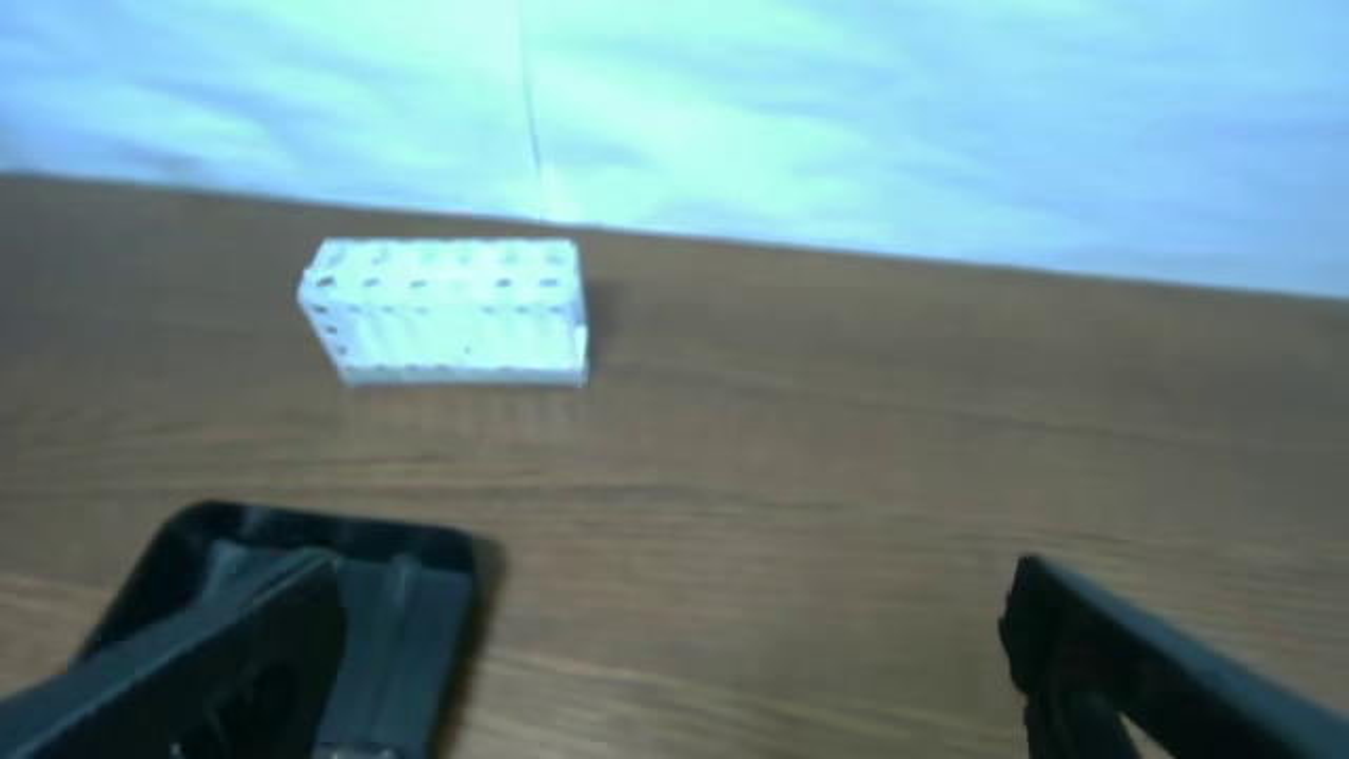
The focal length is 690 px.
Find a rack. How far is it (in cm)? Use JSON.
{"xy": [447, 310], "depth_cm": 45.5}
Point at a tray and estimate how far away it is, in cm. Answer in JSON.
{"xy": [180, 570], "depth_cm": 39.4}
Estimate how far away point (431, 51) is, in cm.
52.2
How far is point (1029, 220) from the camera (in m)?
0.56
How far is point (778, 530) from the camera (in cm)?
43.6
